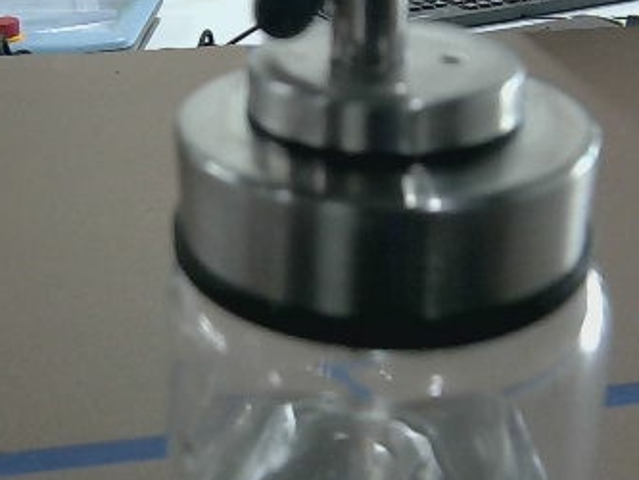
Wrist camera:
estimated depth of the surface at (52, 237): 40.3 cm
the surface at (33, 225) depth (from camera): 41.1 cm
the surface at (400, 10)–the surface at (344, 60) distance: 2.1 cm
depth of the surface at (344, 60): 25.2 cm
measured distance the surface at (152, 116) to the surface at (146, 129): 2.3 cm
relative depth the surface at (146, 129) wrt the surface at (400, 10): 26.0 cm
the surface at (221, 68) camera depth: 59.7 cm
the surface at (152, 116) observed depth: 52.7 cm
